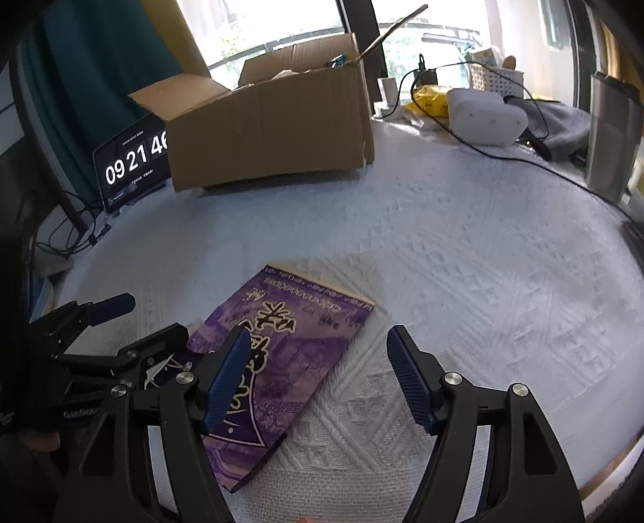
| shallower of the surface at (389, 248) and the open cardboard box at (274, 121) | the surface at (389, 248) |
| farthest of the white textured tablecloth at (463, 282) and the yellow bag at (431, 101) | the yellow bag |
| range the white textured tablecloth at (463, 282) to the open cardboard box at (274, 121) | 9.3 inches |
